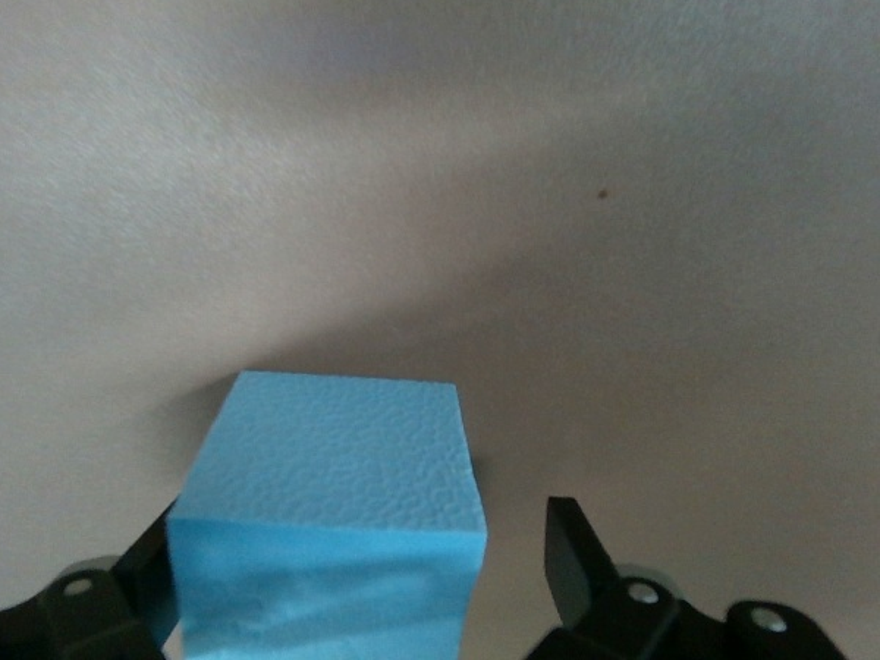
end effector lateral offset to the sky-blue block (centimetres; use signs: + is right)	-0.6
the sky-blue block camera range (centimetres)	10.6
